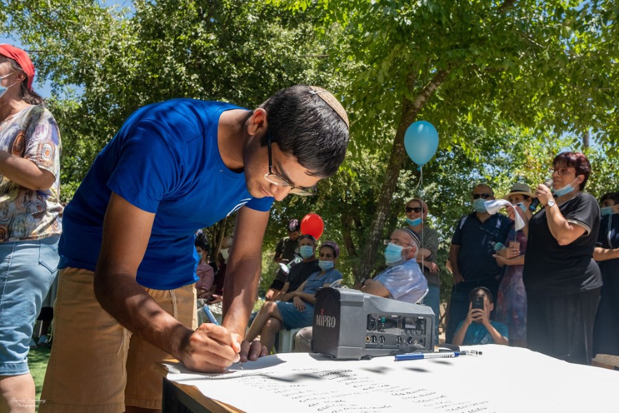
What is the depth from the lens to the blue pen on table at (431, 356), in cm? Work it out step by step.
Edges: (394, 358), (460, 353)
Real size across the view ≈ 22.8 cm
Size in pixels = √((460 − 394)² + (358 − 353)²) = 66 px
Focal length ≈ 570 px
Depth = focal length × real size ÷ size in pixels = 570 × 22.8 ÷ 66 = 196.9 cm
